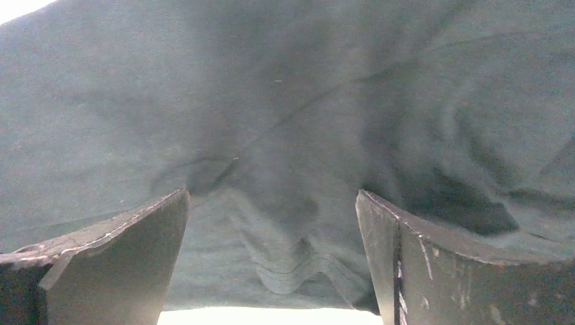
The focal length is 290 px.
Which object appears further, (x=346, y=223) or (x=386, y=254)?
(x=346, y=223)

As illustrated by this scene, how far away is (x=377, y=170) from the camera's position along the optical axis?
0.497 ft

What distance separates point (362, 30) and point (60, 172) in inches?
7.69

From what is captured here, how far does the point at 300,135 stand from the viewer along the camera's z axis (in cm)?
15.0

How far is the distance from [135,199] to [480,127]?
0.198 m

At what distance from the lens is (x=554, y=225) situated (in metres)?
0.143

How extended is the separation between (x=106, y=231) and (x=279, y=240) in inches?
4.33

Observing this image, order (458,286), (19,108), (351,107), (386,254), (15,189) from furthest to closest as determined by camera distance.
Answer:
(15,189), (19,108), (351,107), (386,254), (458,286)

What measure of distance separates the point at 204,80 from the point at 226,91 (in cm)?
1.2

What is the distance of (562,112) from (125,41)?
7.83 inches

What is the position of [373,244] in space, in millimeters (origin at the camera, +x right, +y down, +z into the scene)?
(39, 37, 126)

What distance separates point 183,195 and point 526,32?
6.40 inches

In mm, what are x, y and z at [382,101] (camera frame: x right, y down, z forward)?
(46, -28, 137)

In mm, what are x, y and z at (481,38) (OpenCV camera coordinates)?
(82, -51, 120)

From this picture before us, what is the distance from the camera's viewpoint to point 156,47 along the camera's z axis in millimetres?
140

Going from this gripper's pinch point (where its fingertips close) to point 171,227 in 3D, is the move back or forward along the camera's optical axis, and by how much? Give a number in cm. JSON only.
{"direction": "back", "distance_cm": 2.5}

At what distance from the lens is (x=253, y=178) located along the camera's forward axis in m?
0.165

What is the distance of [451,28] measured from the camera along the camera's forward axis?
0.121 metres

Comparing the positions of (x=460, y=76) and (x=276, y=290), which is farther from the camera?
(x=276, y=290)

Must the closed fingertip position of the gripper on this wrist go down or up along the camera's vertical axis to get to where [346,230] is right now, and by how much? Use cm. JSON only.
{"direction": "down", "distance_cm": 2.3}

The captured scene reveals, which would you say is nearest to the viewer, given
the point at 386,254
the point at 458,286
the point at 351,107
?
the point at 458,286

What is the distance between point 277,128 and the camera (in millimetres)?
150

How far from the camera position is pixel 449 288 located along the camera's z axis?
0.223 ft

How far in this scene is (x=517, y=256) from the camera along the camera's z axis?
68 mm

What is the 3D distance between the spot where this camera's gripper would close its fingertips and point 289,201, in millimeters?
23

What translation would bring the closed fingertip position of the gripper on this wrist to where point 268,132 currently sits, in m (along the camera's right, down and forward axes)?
(-0.002, -0.033, 0.003)

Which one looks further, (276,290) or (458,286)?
(276,290)
